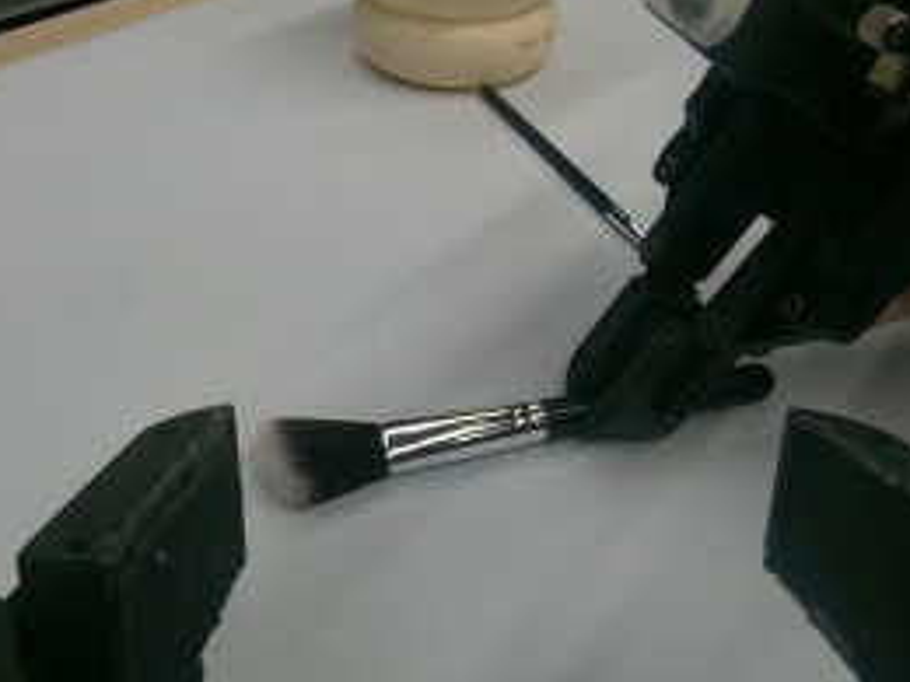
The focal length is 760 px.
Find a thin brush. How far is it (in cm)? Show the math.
Position in the image: (320, 456)
Edge pixels: (256, 466), (546, 443)
Apparent span = √((546 - 256)² + (466 - 443)²) = 291 px
Actual span ≈ 8.3 cm
Depth = focal length · actual span / apparent span = 760 · 8.3 / 291 = 21.7 cm
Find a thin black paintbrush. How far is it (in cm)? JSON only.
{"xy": [582, 187], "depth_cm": 30.8}
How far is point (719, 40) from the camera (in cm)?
14.5
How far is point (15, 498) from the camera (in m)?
0.206
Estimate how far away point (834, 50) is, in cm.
13.8
